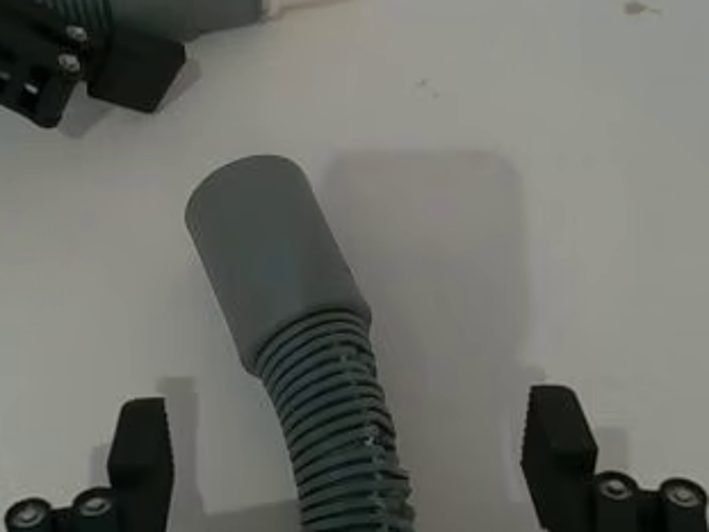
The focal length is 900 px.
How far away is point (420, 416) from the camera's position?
0.178 meters

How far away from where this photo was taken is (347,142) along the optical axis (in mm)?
205

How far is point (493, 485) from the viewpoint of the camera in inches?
6.76

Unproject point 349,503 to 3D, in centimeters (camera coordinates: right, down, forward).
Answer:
(-0.1, 4.2, 15.5)

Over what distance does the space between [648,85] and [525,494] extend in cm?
9.9

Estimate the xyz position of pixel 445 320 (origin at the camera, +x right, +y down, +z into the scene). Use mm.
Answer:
(19, 11, 186)

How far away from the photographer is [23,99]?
0.184 m

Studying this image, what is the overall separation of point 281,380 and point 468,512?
1.78 inches

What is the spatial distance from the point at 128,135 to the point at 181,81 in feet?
0.061

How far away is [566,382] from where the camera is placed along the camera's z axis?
7.08 inches

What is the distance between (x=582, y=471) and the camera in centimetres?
15.7

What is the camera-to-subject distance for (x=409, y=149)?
0.204 m

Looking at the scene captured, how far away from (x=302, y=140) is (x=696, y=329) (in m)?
0.094

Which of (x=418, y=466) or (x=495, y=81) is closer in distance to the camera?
(x=418, y=466)

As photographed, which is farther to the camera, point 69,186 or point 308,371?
point 69,186

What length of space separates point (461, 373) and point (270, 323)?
0.146ft

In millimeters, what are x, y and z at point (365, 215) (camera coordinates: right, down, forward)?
(2, -11, 197)

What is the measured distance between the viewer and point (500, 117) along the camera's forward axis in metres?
0.207

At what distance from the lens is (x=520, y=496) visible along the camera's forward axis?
0.560 feet

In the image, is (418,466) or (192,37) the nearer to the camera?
(418,466)

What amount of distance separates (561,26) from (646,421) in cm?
9.6
